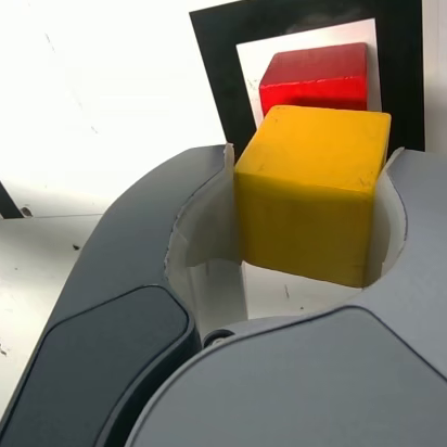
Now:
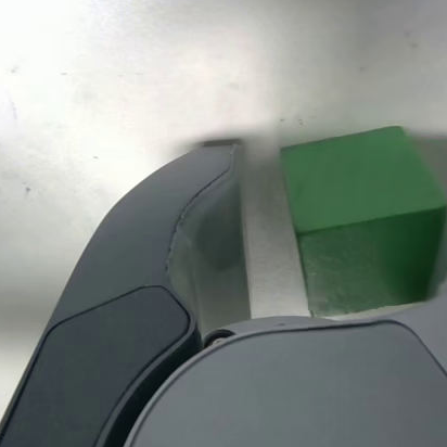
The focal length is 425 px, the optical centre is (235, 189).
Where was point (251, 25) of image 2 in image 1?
out of view
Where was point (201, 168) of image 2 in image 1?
moved
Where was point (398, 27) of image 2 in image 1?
out of view
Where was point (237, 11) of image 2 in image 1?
out of view
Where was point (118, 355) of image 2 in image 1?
on the gripper
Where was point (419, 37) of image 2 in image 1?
out of view
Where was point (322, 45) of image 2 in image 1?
out of view
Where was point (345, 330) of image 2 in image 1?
on the gripper
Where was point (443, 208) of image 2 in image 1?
on the gripper
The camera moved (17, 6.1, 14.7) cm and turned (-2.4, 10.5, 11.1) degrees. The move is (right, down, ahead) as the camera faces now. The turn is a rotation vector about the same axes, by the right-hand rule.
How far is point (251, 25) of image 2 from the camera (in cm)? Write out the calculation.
Same point in image 1: out of view, so can't triangulate
Depth by eye ≈ 11.4 cm
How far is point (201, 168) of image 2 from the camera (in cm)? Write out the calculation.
Same point in image 1: it moved, so can't triangulate
Depth by eye ≈ 10.7 cm
